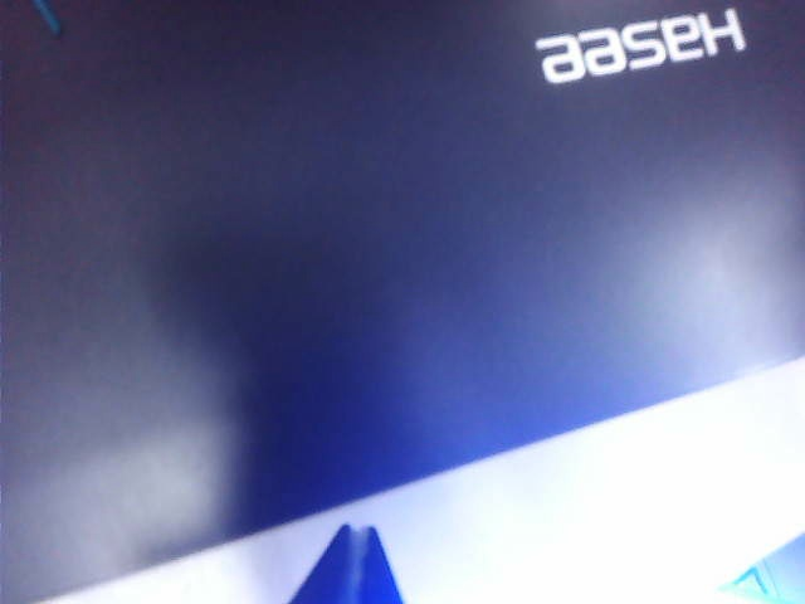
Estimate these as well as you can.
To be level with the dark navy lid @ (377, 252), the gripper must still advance 1 inch.
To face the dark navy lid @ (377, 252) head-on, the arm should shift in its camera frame up.
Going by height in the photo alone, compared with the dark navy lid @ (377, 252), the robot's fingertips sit lower.
